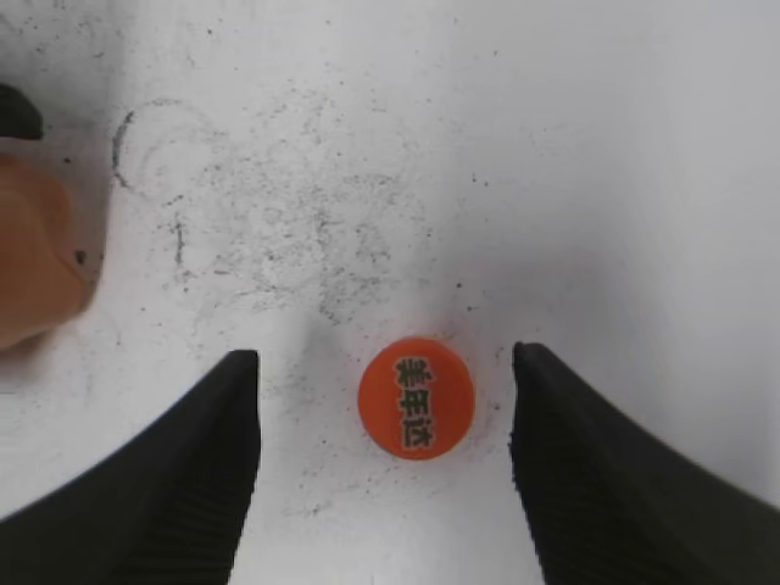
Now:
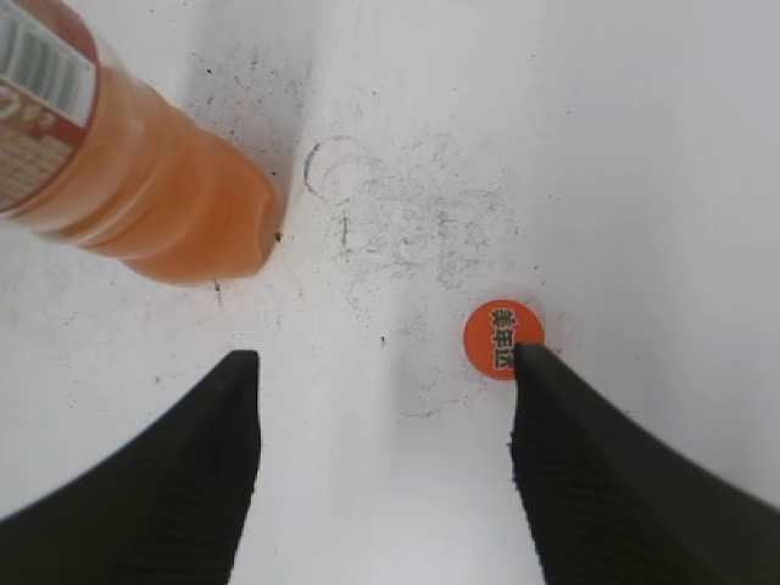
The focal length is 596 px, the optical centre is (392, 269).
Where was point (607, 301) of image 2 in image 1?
[561, 331]
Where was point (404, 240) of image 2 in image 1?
[268, 254]
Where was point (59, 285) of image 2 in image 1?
out of view
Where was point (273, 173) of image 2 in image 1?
[66, 160]
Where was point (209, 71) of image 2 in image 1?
out of view
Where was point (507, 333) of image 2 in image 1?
[420, 394]
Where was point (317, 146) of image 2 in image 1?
[130, 117]
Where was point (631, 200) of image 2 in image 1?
[589, 181]
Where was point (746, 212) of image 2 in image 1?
[750, 192]
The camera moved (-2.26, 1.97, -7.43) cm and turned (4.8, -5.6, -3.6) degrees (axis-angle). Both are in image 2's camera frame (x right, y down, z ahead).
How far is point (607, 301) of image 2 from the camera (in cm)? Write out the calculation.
In image 1: (561, 331)
Lens distortion: small
Without the rotation = (561, 331) rotated by (-4.8, 5.6, 3.6) degrees = (623, 398)
Parallax in y = 398 - 301 = 97 px
Pixels from centre = 398 - 269 = 129 px
Depth = (focal length × move down - pixels from centre × move ahead) / parallax = (596 × 1.97 - 129 × (-7.43)) / 97 = (1174.12 - (-958.47)) / 97 = 2132.59 / 97 = 22.0 cm
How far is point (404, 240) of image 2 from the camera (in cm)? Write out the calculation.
In image 1: (268, 254)
Lens distortion: small
Without the rotation = (268, 254) rotated by (-4.8, 5.6, 3.6) degrees = (327, 298)
Parallax in x = 327 - 404 = -77 px
Pixels from centre = 327 - 392 = -65 px
Depth = (focal length × move right - pixels from centre × move ahead) / parallax = (596 × (-2.26) - (-65) × (-7.43)) / (-77) = (-1346.96 - 482.95) / (-77) = -1829.91 / (-77) = 23.8 cm
